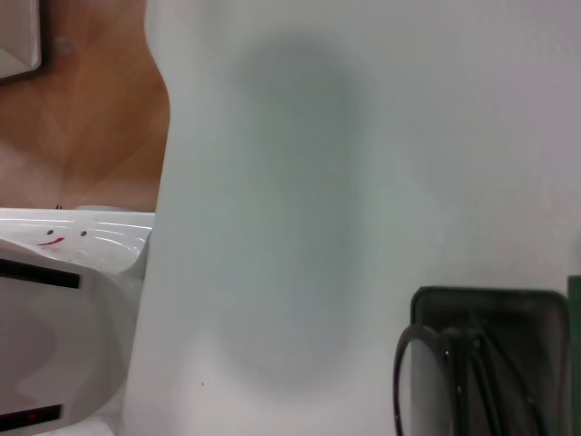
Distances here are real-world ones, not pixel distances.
1. Please compute the straight-line distance between the point at (371,101) and the point at (476,145). Roughly is fine. Reply in plain English.
The real-world distance between the point at (371,101) and the point at (476,145) is approximately 0.06 m.
2. How far apart, point to point, are the point at (271,272) and the point at (411,381)? Roughly is fine. Reply in plain English.
Going straight from the point at (271,272) to the point at (411,381) covers 0.09 m.
3. what is distance of the point at (476,145) to the camera
Roughly is fine. Reply in plain English.
Looking through the camera, the point at (476,145) is about 0.27 m away.
4. The point at (411,381) — depth? Roughly is fine. Reply in plain English.
From the lens, the point at (411,381) is about 0.26 m away.
5. What depth does the camera see the point at (371,101) at? Roughly is fine. Reply in plain English.
The point at (371,101) lies at roughly 0.29 m from the camera.
